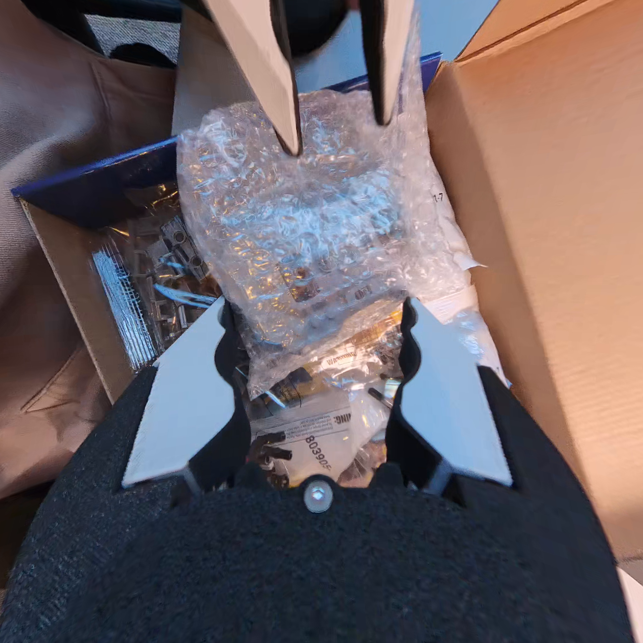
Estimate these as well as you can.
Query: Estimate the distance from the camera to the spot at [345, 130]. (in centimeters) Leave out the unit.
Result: 13.3
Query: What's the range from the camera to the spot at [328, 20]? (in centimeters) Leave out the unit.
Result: 17.9
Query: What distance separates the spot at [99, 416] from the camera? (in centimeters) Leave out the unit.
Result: 19.3
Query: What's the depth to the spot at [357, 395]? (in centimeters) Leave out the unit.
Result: 16.1
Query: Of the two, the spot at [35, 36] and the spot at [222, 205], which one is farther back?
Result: spot at [35, 36]
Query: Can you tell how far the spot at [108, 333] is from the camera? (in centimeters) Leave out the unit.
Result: 14.1
